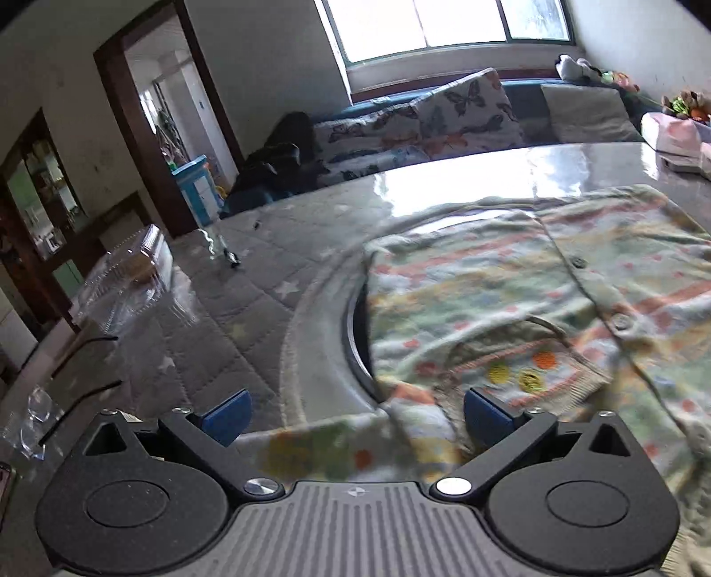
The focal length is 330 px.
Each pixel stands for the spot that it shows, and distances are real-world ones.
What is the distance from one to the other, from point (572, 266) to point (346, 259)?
0.646 feet

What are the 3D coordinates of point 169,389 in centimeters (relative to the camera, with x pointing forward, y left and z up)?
(22.8, 15.1, -6.2)

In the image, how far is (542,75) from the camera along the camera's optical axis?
159.3cm

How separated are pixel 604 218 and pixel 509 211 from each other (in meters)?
0.099

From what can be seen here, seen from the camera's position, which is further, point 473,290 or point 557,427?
point 473,290

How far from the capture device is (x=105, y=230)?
2.048m

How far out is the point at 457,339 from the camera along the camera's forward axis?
0.613 ft

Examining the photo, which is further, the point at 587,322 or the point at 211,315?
the point at 211,315

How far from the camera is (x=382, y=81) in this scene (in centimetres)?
206.6

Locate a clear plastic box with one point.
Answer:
(129, 270)

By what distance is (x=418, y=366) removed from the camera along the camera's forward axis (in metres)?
0.181

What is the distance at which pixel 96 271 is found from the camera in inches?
13.73

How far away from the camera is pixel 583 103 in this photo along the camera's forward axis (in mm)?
1313

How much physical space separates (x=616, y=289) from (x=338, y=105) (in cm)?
202.0

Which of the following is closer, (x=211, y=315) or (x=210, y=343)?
(x=210, y=343)

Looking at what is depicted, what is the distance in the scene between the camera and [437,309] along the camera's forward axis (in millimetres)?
217

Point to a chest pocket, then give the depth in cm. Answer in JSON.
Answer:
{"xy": [525, 368], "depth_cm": 15.9}

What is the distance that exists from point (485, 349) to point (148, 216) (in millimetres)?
2780

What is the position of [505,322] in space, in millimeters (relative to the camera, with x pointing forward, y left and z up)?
(184, -89, -7)
